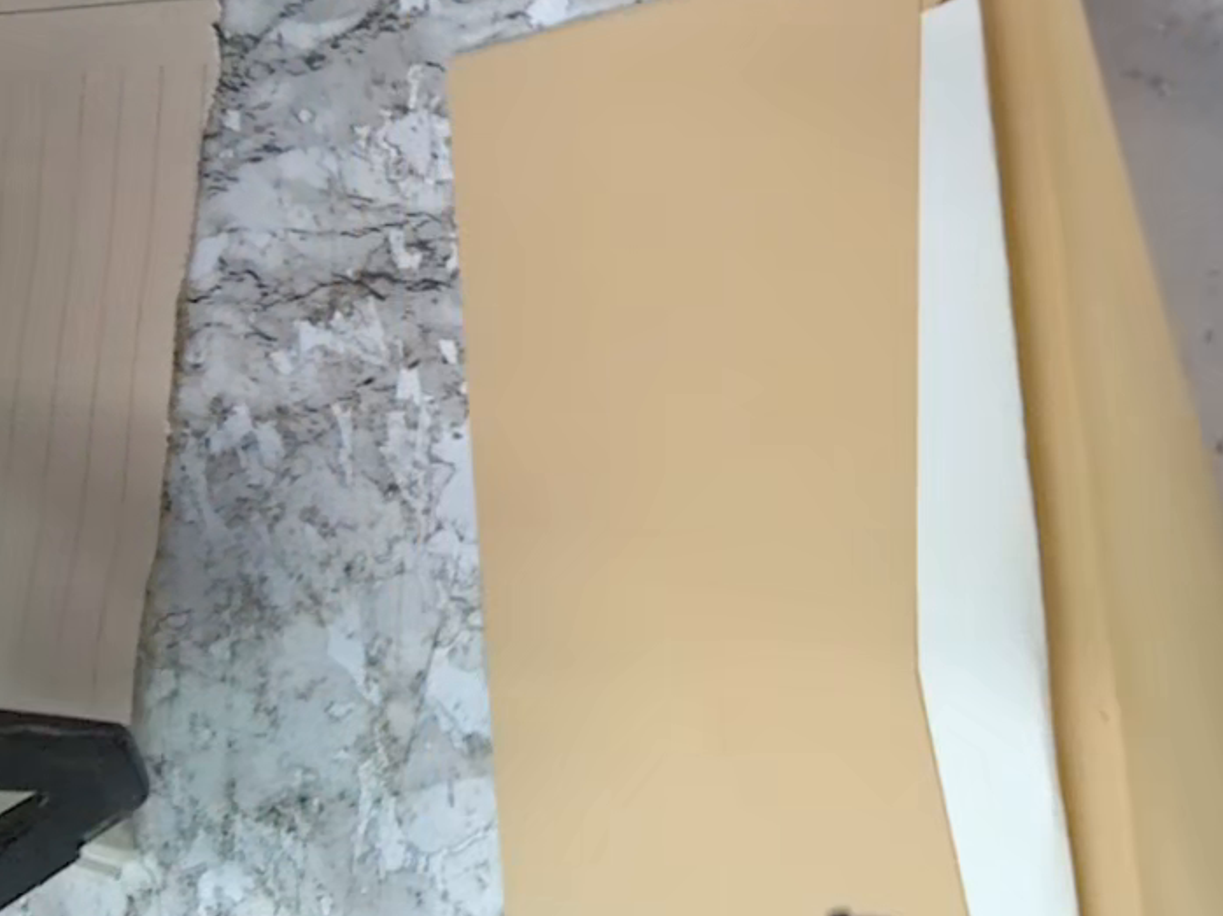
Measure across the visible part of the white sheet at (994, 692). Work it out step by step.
Physical span ~ 1.9 cm
Edges: (923, 700), (1051, 686)
Span in the image = sqrt((1051 - 923)**2 + (700 - 686)**2) = 129 px
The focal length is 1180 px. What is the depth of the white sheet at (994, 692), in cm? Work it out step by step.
Depth = focal length * physical span / span in the image = 1180 * 1.9 / 129 = 17.4 cm
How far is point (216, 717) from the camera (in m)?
0.237
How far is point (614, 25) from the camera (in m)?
0.208
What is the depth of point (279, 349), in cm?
23.6
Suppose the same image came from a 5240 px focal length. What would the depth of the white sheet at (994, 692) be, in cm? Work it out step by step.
Depth = focal length * physical span / span in the image = 5240 * 1.9 / 129 = 77.2 cm
